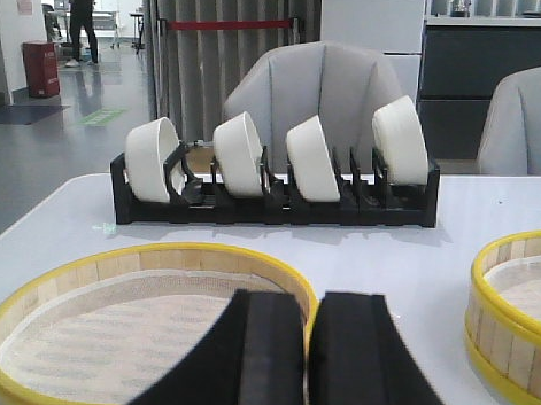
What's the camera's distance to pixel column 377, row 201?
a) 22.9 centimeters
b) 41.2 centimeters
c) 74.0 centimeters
c
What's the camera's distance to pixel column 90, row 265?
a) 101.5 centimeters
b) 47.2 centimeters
b
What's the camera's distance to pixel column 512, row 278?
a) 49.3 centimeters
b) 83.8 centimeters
a
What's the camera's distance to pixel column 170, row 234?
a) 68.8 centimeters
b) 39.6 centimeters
a
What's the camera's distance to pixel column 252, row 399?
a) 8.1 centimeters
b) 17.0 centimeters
a
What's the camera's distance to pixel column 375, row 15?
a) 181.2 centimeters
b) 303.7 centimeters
b
